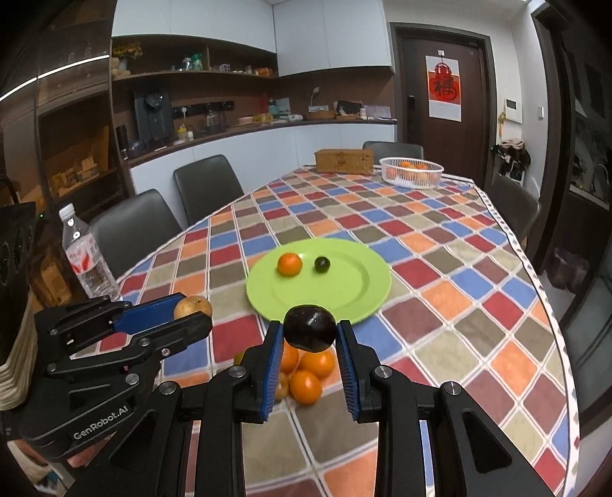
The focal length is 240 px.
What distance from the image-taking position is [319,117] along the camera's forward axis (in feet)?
6.219

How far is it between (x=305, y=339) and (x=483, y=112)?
2.622 m

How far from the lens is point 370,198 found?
687 mm

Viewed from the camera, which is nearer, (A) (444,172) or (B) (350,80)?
(B) (350,80)

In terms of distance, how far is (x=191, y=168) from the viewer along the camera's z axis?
1.036 m

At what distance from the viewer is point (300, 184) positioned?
0.889 m

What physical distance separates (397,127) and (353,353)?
2190 millimetres

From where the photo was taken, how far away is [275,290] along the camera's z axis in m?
0.358

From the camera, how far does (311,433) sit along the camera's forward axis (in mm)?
184

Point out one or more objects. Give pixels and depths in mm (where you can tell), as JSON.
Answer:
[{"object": "water bottle", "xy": [88, 260]}, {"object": "dark purple fruit", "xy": [311, 328], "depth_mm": 112}]

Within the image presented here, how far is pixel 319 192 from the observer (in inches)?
30.20

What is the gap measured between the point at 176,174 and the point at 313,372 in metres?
1.130

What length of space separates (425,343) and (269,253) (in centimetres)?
29.8

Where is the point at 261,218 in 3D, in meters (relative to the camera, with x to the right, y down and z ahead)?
(-0.130, -0.120, 0.621)

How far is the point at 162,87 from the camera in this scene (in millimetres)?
992

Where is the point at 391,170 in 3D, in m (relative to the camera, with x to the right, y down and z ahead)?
(0.306, -0.349, 0.801)

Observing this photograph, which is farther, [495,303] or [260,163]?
[260,163]

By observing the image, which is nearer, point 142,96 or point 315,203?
point 315,203
